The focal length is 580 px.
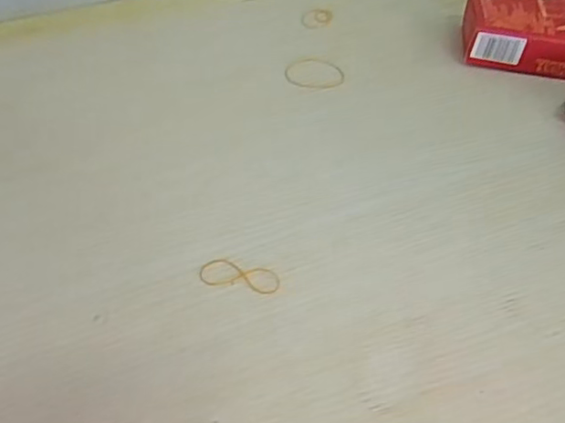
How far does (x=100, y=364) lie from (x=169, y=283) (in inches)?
2.77

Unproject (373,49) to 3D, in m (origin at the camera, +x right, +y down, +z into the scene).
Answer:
(0.090, -0.159, 0.570)

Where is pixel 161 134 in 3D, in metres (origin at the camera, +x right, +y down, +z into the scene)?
(-0.104, -0.066, 0.497)

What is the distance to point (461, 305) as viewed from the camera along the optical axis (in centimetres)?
40.2

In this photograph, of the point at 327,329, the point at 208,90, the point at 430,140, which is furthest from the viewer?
the point at 208,90

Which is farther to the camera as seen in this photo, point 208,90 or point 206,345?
point 208,90

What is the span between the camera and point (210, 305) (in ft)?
1.307

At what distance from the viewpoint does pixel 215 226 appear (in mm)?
441

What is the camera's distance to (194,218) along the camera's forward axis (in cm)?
44.5

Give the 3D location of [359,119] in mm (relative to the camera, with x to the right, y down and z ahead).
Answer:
(67, -80, 505)

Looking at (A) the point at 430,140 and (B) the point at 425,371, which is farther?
(A) the point at 430,140

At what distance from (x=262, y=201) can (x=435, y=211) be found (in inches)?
5.30

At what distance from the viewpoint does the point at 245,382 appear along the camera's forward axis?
14.36 inches

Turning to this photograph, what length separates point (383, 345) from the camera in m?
0.380

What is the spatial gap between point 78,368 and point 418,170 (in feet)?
0.955

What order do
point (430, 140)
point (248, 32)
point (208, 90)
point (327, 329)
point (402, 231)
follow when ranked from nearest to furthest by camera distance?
point (327, 329) < point (402, 231) < point (430, 140) < point (208, 90) < point (248, 32)

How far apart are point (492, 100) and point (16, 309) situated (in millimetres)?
421

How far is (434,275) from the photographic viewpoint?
41.6 cm

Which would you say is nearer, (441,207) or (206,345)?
(206,345)

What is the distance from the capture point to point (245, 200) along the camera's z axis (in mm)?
459

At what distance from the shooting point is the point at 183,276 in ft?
1.357

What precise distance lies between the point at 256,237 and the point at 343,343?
0.344 ft

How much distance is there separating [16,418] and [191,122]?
0.877 feet
